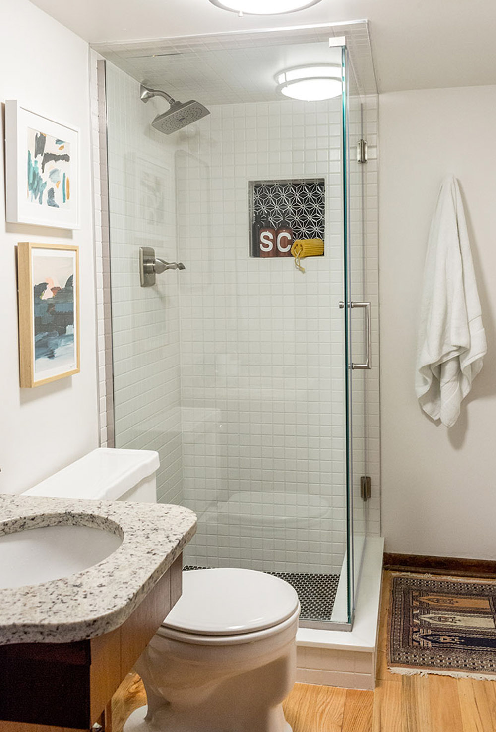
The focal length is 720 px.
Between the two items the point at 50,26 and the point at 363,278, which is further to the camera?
the point at 363,278

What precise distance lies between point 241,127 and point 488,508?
2.03 meters

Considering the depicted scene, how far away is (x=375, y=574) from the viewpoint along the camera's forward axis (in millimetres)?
2924

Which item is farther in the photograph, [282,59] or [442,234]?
[442,234]

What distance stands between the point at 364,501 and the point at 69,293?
64.6 inches

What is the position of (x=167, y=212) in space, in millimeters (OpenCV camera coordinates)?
(-280, -537, 2512)

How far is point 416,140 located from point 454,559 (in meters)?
1.91

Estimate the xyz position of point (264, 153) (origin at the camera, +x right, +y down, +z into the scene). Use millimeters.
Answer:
(54, -713, 2408)

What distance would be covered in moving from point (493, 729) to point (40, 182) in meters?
2.12

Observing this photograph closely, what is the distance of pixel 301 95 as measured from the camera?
233 centimetres

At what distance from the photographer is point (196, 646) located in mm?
1828

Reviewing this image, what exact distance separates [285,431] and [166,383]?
46cm

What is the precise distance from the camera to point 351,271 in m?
2.61

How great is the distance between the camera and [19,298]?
6.66 ft

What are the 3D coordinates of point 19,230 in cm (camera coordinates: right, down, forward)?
(-65, -39, 204)

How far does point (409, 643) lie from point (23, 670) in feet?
6.25

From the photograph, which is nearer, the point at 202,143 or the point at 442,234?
the point at 202,143

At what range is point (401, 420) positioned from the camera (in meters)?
3.33

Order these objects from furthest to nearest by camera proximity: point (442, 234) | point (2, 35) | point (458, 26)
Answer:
1. point (442, 234)
2. point (458, 26)
3. point (2, 35)

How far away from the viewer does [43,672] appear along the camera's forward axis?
1142mm

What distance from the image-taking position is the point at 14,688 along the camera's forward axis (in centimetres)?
116

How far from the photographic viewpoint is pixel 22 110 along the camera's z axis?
1961 millimetres

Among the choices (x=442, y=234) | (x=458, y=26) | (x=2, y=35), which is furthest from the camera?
(x=442, y=234)
